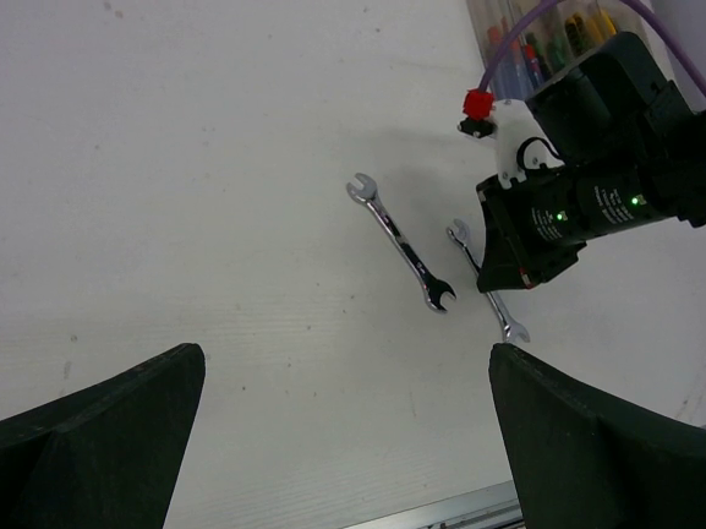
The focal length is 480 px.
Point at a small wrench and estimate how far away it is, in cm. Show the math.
Location: (365, 195)
Opposite edges: (360, 187), (441, 298)
Span in the image = √((441 - 360)² + (298 - 187)²) = 137 px
Real span ≈ 12.8 cm
Distance = focal length · real span / span in the image = 480 · 12.8 / 137 = 44.8 cm
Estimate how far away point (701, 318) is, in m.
0.593
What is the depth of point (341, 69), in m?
0.479
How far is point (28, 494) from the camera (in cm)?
7.3
